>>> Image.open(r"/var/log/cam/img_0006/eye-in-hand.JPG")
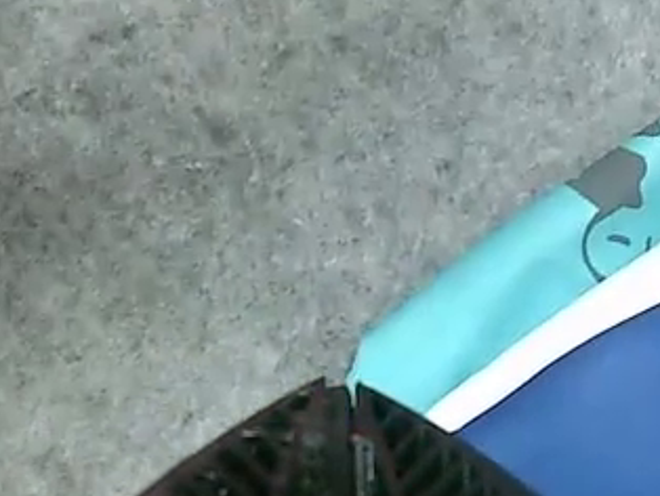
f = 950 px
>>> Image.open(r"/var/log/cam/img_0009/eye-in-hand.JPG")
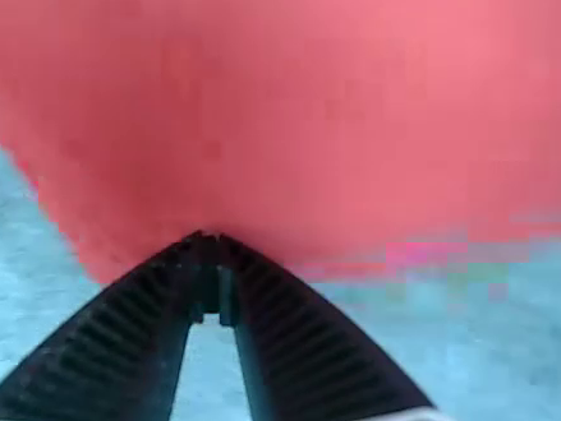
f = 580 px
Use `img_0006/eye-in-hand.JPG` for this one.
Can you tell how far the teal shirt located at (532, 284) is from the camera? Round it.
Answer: The teal shirt located at (532, 284) sits about 0.27 meters away.
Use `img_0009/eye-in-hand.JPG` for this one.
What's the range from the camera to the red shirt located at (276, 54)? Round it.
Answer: 0.11 meters, roughly.
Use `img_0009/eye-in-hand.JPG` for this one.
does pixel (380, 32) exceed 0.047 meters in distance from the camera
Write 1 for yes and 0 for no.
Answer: 1
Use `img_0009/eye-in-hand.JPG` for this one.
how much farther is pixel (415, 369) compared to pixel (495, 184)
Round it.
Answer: About 0.04 meters.
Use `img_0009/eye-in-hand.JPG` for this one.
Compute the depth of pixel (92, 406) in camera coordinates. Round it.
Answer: The depth is 0.09 meters.
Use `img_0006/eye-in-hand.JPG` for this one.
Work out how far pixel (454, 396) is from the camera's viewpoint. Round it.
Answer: Around 0.27 meters.
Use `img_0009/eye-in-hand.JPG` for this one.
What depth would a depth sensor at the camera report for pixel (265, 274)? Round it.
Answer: It's roughly 0.12 meters from the lens.
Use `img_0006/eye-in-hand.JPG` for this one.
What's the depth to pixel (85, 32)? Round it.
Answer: Its depth is about 0.26 meters.
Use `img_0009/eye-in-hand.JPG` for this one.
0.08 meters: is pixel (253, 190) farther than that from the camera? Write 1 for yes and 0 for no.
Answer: 1
